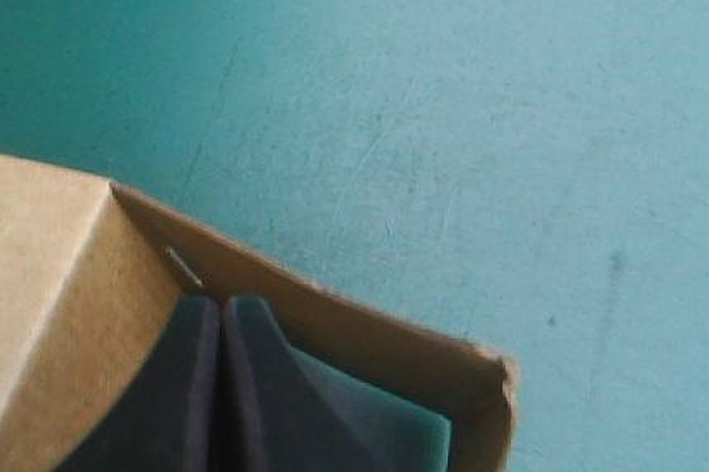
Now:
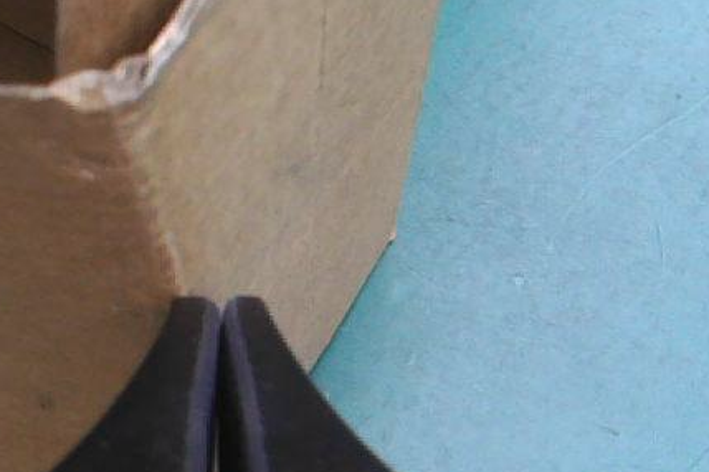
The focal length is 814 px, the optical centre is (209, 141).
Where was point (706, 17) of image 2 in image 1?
[384, 42]
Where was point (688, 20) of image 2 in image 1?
[373, 49]
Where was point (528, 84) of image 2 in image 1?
[279, 142]
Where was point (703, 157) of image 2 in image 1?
[404, 161]
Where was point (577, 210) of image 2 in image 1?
[334, 231]
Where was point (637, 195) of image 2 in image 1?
[369, 206]
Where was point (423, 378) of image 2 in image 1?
hidden
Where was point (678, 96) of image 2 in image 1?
[379, 117]
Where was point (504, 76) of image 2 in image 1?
[261, 140]
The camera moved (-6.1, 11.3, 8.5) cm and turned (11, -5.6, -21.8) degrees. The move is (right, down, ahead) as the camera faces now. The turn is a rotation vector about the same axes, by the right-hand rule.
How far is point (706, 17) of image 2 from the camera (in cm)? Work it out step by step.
Same point in image 1: (384, 42)
Lens distortion: small
Without the rotation = (384, 42) rotated by (-11, 5.6, 21.8) degrees = (464, 284)
Disparity in y = 284 - 17 = 267 px
Pixels from centre = 284 - 141 = 143 px
Depth = (focal length * move down - pixels from centre * move ahead) / disparity = (814 * 11.3 - 143 * 8.5) / 267 = (9198.2 - 1215.5) / 267 = 7982.7 / 267 = 29.9 cm
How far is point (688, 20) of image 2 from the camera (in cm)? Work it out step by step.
Same point in image 1: (373, 49)
Lens distortion: small
Without the rotation = (373, 49) rotated by (-11, 5.6, 21.8) degrees = (450, 287)
Disparity in y = 287 - 20 = 267 px
Pixels from centre = 287 - 141 = 146 px
Depth = (focal length * move down - pixels from centre * move ahead) / disparity = (814 * 11.3 - 146 * 8.5) / 267 = (9198.2 - 1241) / 267 = 7957.2 / 267 = 29.8 cm
